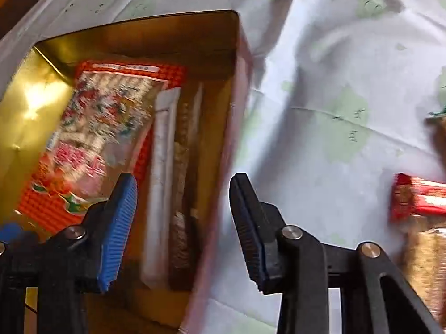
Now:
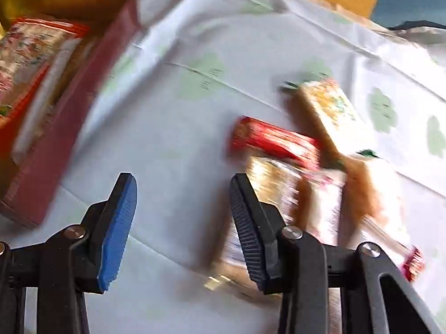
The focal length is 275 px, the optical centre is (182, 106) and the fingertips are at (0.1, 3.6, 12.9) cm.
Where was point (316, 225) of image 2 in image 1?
out of view
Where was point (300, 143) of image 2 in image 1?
out of view
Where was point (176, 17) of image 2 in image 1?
[288, 35]
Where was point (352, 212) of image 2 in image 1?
out of view
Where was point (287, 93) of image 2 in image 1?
[431, 126]
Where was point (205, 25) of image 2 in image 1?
[325, 43]
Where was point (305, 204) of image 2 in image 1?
out of view
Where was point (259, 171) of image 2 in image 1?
[425, 246]
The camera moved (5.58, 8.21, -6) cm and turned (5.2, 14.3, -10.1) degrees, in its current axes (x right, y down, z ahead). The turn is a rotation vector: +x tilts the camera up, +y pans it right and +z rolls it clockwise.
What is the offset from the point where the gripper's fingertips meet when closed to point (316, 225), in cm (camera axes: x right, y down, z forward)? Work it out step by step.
Same point in image 1: out of view, so can't triangulate
Depth: about 15.5 cm
Right of the camera: about 8.9 cm
Down from the camera: about 7.9 cm
From the fingertips = (right, down, depth) - fingertips = (8.9, 7.9, 15.5) - (0.1, 3.6, 12.9) = (8.8, 4.3, 2.6) cm
Would the fingertips close on that exact spot? no
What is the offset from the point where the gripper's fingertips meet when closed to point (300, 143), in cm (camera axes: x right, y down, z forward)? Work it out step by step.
Same point in image 1: out of view, so can't triangulate
Depth: about 21.7 cm
Right of the camera: about 10.1 cm
Down from the camera: about 3.2 cm
From the fingertips = (right, down, depth) - fingertips = (10.1, 3.2, 21.7) - (0.1, 3.6, 12.9) = (10.0, -0.4, 8.8) cm
Would the fingertips close on that exact spot? no
